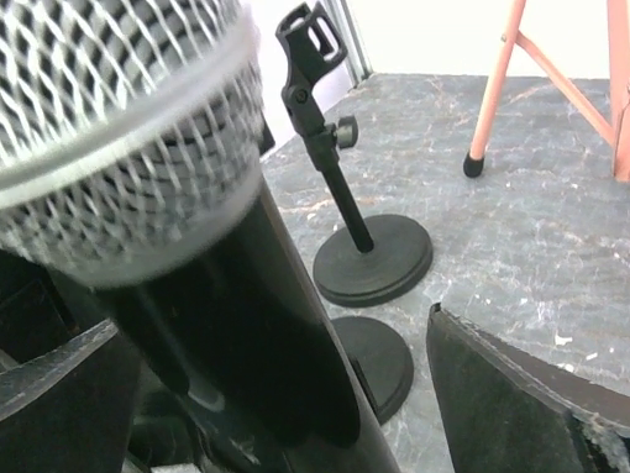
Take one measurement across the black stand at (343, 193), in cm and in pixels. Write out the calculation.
Actual span ~ 20.3 cm
Endpoints: (289, 71), (390, 299)
Apparent span = sqrt((390 - 289)**2 + (299 - 71)**2) = 249 px
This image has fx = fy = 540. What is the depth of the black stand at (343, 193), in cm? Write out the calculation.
Distance from the camera = focal length * actual span / apparent span = 540 * 20.3 / 249 = 44.0 cm
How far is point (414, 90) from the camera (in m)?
0.753
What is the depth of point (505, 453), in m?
0.095
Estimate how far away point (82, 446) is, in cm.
10.3
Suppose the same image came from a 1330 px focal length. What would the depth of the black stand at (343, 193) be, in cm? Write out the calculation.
Distance from the camera = focal length * actual span / apparent span = 1330 * 20.3 / 249 = 108.4 cm
